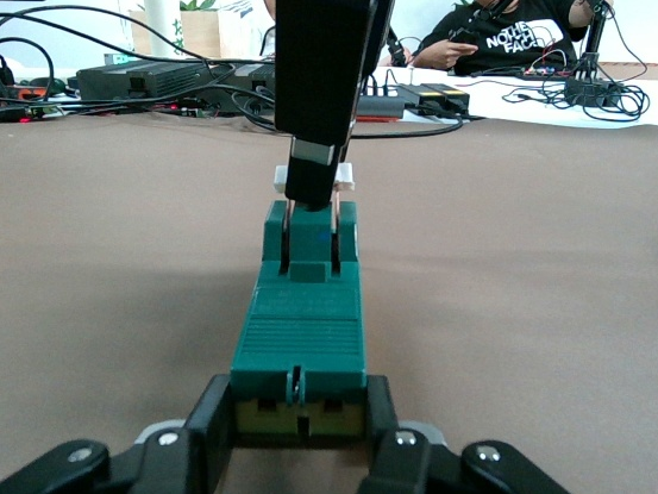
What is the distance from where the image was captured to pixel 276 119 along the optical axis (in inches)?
6.70

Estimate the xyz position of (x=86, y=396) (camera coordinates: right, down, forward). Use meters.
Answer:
(-0.090, 0.056, 0.171)

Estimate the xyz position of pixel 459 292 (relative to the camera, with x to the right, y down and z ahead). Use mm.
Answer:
(68, 23, 238)

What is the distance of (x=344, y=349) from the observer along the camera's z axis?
150 mm

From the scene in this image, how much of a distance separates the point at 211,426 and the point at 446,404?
86 mm

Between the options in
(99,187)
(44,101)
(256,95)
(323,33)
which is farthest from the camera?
(44,101)

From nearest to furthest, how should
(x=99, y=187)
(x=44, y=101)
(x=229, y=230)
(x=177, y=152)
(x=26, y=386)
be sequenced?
(x=26, y=386), (x=229, y=230), (x=99, y=187), (x=177, y=152), (x=44, y=101)

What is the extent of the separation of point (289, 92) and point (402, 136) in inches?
16.03

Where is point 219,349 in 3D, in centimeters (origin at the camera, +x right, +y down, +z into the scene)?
(-4.6, 4.3, 19.6)

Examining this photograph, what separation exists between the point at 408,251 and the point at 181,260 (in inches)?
5.29

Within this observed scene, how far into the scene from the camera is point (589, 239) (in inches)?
11.59

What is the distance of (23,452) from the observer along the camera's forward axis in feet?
0.49

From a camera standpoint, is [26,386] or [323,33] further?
[26,386]

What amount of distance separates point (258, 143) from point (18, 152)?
0.801 feet

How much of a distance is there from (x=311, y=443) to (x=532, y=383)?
3.53 inches

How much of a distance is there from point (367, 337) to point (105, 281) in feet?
0.47

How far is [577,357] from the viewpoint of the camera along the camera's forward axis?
0.19 meters

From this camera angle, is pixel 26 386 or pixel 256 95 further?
pixel 256 95

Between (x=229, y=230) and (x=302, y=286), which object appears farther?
(x=229, y=230)

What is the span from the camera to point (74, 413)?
0.16 meters

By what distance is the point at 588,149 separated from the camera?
1.661 feet

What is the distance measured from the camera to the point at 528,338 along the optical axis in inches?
7.99

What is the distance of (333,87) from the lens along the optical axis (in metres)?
0.15
